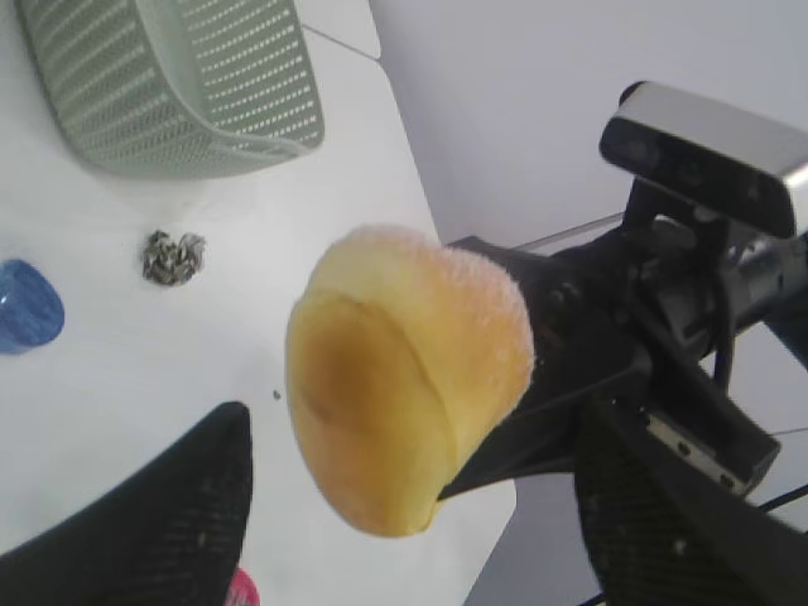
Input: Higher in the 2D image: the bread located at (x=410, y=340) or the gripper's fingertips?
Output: In the 2D image, the bread located at (x=410, y=340) appears higher than the gripper's fingertips.
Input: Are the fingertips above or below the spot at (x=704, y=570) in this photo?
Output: The fingertips appear above the spot at (x=704, y=570) in the photo.
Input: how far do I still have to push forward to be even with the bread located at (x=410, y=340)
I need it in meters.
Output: 0.020 meters from the fingertips.
